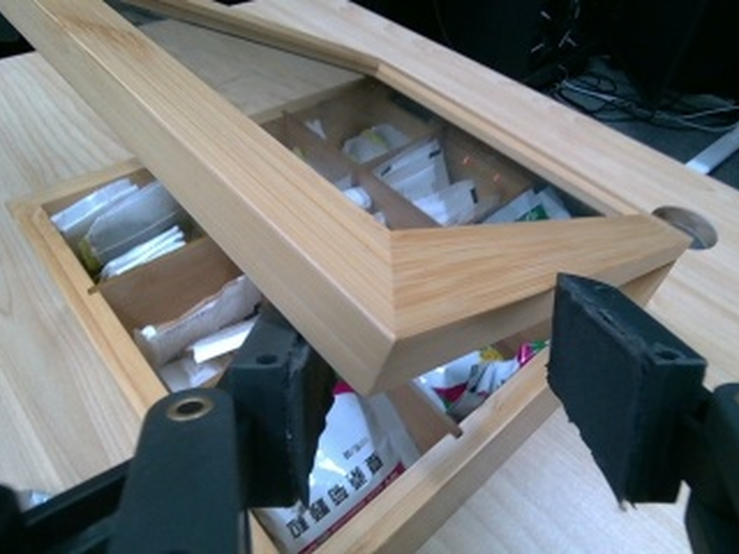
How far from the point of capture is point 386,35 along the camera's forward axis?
57.1 cm

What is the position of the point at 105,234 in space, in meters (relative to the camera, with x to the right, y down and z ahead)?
(-0.130, -0.021, 0.254)

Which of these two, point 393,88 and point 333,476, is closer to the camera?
point 333,476

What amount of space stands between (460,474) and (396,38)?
0.525 m

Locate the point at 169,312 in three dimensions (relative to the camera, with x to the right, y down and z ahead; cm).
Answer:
(-9.3, 1.7, 23.9)

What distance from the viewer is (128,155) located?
39.6cm

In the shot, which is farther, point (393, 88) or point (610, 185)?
point (610, 185)

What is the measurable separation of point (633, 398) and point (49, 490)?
9.96 inches

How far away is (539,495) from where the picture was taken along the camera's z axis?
0.761ft

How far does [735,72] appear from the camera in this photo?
1.755m

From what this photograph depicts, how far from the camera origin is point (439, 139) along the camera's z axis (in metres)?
0.304

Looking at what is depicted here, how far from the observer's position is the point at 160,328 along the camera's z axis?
222 mm

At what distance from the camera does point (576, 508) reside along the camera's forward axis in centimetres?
22.8

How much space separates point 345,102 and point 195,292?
16.5 cm

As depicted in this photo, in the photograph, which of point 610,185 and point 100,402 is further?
point 610,185

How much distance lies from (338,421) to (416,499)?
0.051 m

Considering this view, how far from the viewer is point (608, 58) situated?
2010 millimetres
